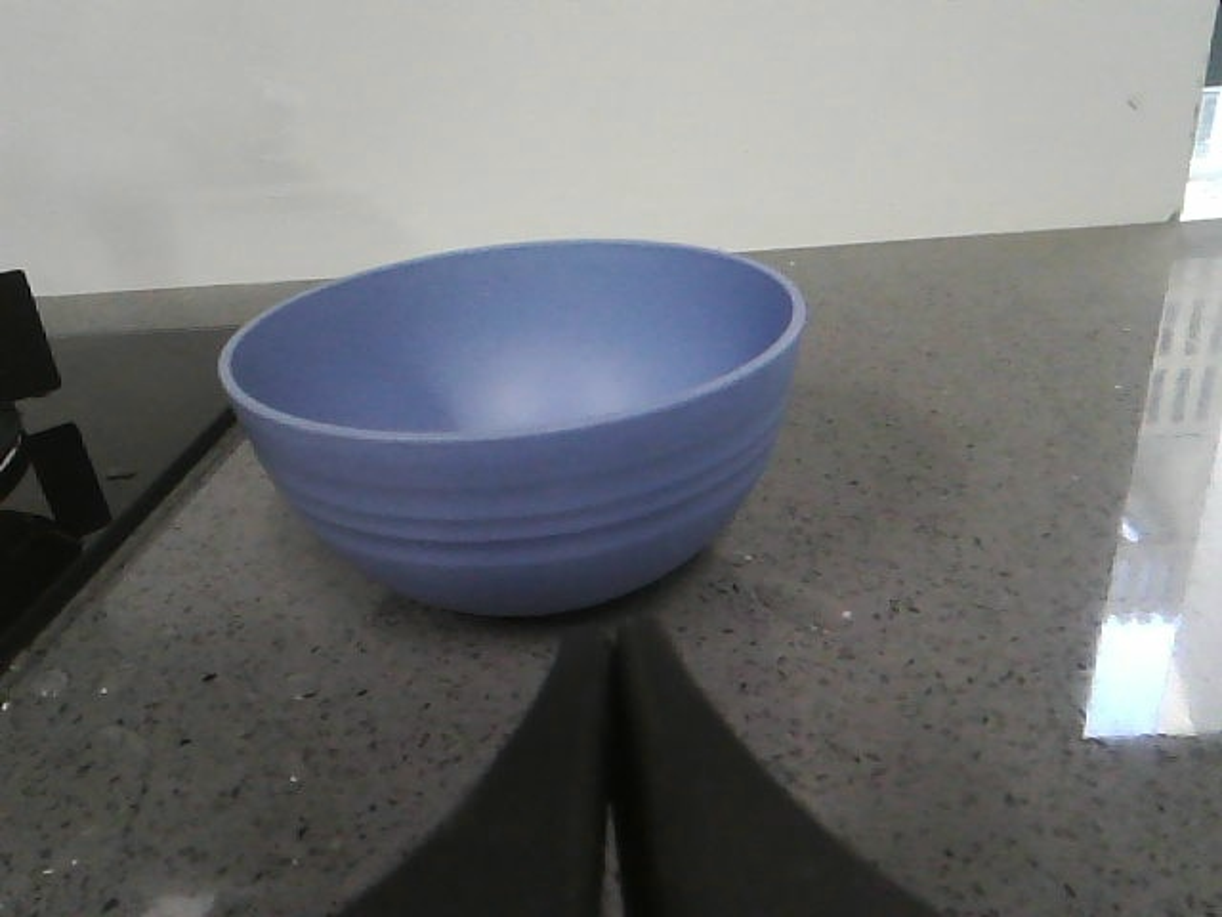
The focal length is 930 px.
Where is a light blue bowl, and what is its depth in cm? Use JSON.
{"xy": [510, 411], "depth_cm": 31.9}
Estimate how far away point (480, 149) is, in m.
0.542
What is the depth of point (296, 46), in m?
0.514
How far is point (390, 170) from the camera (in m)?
0.543
